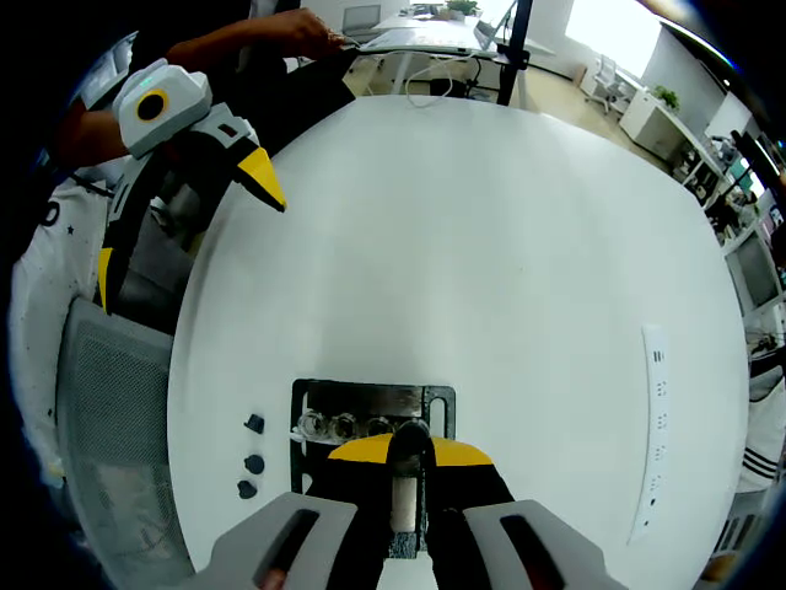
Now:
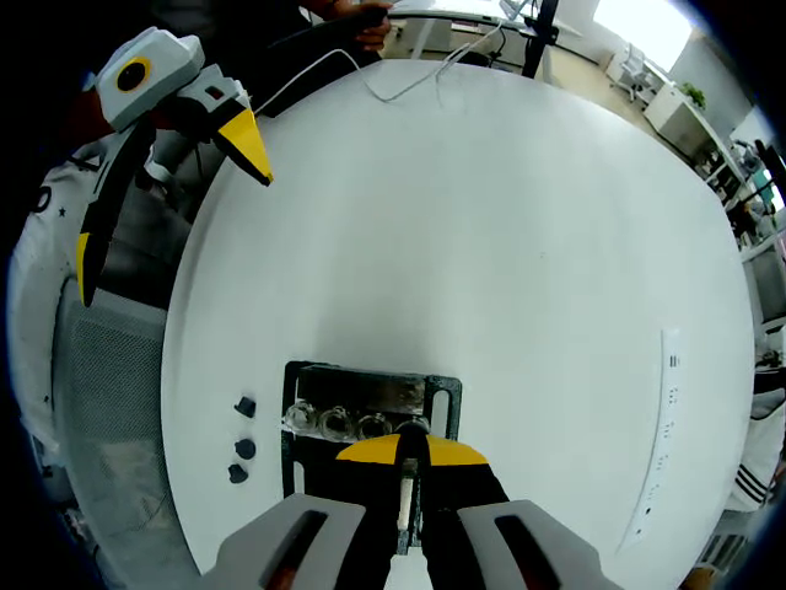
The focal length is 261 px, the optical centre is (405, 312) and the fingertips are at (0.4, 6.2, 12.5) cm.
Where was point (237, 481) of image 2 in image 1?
[246, 496]
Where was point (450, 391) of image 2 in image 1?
[444, 398]
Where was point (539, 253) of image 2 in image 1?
[517, 268]
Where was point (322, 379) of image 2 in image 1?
[329, 390]
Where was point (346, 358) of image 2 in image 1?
[347, 375]
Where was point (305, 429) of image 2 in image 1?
[315, 436]
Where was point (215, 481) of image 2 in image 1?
[224, 496]
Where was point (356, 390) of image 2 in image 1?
[360, 398]
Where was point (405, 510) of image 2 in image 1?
[407, 512]
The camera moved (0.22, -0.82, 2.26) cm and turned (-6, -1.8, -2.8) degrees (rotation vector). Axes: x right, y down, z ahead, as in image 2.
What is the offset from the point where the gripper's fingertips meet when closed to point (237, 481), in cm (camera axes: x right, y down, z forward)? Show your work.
Same point in image 1: (246, 496)
Lens distortion: large, but it mostly cancels out here
Corrected for the turn = (246, 496) rotated by (6, 1.8, 2.8) degrees = (259, 448)
Parallax in y = 448 - 481 = -33 px
Pixels from centre = 448 - 312 = 136 px
Depth = (focal length × move down - pixels from centre × move ahead) / parallax = (261 × (-0.82) - 136 × 2.26) / (-33) = (-214.02 - 307.36) / (-33) = -521.38 / (-33) = 15.8 cm
Right of the camera ≈ -14.8 cm
Down from the camera ≈ 14.9 cm
Offset = (right, down, depth) - fingertips = (-14.8, 14.9, 15.8) - (0.4, 6.2, 12.5) = (-15.2, 8.7, 3.3) cm
Would the fingertips close on that exact spot? no
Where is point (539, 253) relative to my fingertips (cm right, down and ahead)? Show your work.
Same point in image 1: (517, 268)
Lens distortion: too large to triangulate
Depth by eye ≈ 21.1 cm
Right of the camera ≈ 12.2 cm
Down from the camera ≈ -5.3 cm
Offset = (right, down, depth) - fingertips = (12.2, -5.3, 21.1) - (0.4, 6.2, 12.5) = (11.8, -11.5, 8.6) cm
Would the fingertips close on that exact spot? no
